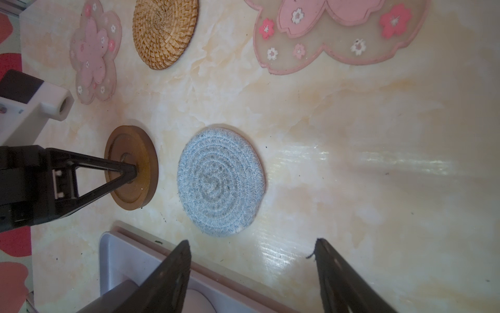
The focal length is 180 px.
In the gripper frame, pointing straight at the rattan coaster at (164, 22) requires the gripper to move up.
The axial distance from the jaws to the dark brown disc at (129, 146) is 15.4 cm.
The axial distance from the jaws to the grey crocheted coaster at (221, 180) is 8.3 cm.
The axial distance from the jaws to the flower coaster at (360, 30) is 8.4 cm.
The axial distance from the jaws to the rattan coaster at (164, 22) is 18.2 cm.
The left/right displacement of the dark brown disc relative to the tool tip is 16.5 cm to the left.
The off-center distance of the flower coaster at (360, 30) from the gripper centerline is 7.9 cm to the right.
